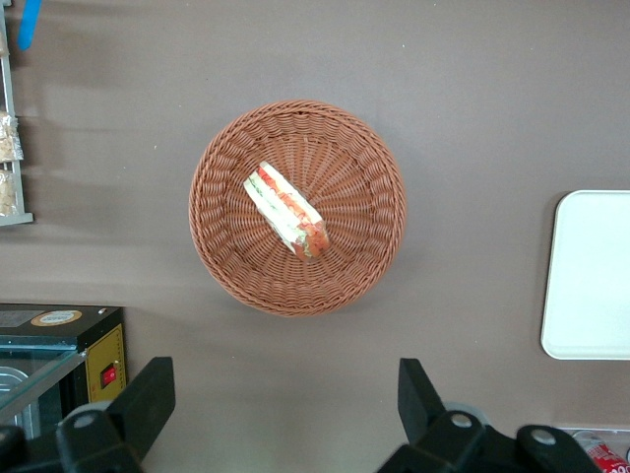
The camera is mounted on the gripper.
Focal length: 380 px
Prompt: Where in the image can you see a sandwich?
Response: column 284, row 210

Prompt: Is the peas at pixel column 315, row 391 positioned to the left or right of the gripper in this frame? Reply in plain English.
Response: No peas in view, so I can't say.

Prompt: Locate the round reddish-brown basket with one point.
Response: column 363, row 198

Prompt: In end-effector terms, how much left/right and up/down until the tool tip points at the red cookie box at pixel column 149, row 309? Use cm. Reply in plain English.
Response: I can't see the red cookie box here.

